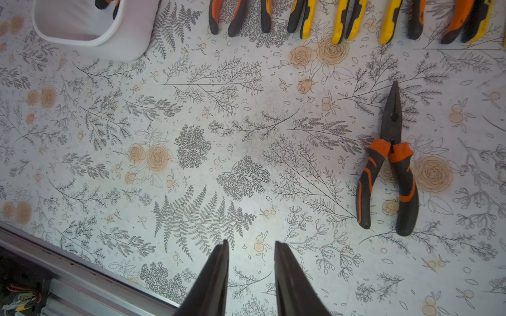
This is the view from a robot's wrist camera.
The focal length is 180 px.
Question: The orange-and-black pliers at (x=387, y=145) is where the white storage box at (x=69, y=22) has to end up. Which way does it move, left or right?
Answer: right

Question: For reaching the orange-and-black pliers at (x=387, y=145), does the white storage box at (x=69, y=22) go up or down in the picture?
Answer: down

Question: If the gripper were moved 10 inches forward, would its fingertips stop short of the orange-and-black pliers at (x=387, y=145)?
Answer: no

